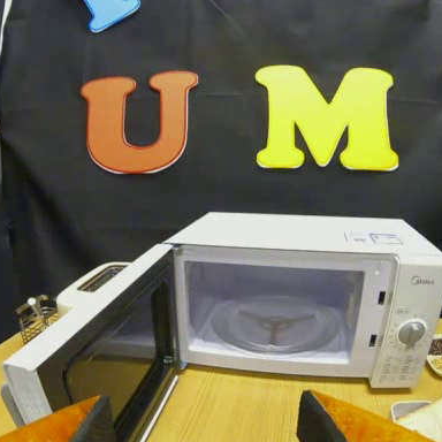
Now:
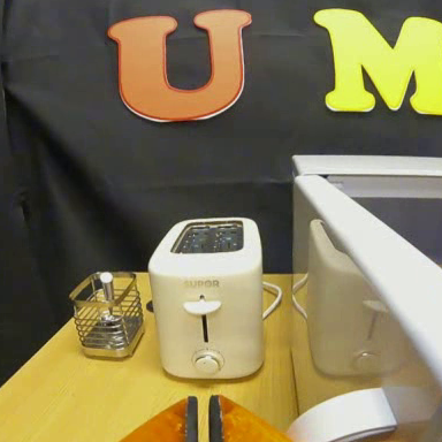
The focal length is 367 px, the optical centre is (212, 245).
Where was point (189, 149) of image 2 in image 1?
[138, 196]
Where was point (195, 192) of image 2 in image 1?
[141, 235]
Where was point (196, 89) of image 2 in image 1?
[147, 145]
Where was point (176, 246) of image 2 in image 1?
[87, 285]
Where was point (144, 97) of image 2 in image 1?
[105, 151]
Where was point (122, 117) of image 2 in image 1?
[89, 167]
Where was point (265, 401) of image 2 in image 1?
hidden
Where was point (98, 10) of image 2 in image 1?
[74, 67]
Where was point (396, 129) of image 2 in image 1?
[324, 185]
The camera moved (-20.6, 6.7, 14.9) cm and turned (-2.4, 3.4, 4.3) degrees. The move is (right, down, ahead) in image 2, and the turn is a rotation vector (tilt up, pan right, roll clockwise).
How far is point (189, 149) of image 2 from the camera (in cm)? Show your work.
Match in image 1: (138, 196)
Lens distortion: too large to triangulate
Depth by eye: about 74.7 cm
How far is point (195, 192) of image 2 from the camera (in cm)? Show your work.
Match in image 1: (141, 235)
Lens distortion: too large to triangulate
Depth by eye: about 77.0 cm
